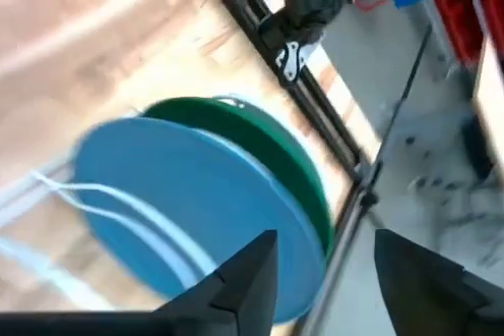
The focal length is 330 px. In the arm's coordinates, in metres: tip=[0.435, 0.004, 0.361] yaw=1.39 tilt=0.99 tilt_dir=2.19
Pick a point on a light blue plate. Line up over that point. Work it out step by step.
Light blue plate: pixel (193, 213)
Where the gripper would land: (58, 266)
Error right in the picture: about 0.054 m
Error up in the picture: about 0.042 m
Picture right, in the arm's axes = (cos(yaw), sin(yaw)) = (cos(1.39), sin(1.39)) = (0.180, 0.984)
Picture up, in the arm's axes = (-sin(yaw), cos(yaw)) = (-0.984, 0.180)
Move = error right * picture right + error up * picture up = 0.054 * (0.180, 0.984) + 0.042 * (-0.984, 0.180) = (-0.032, 0.061) m
Target = tip + move = (0.435, 0.004) + (-0.032, 0.061) = (0.403, 0.065) m
Length of the move = sqrt((-0.032)^2 + 0.061^2) = 0.069 m
Lined up before the move (within 0.02 m)? 0.069 >= 0.02, so no
